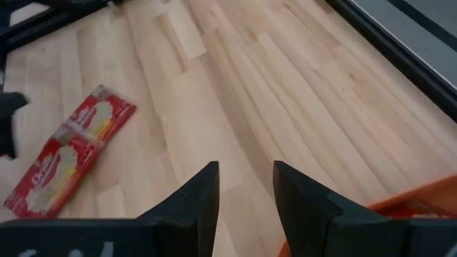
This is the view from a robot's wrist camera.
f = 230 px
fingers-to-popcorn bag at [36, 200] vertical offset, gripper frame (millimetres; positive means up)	-187
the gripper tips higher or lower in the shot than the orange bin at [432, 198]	higher
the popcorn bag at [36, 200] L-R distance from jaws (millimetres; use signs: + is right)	-325
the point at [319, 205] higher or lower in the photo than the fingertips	lower
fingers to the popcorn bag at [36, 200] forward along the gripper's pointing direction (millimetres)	216
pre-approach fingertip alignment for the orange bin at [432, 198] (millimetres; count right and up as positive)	[+206, -98]
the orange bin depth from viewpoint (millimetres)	242
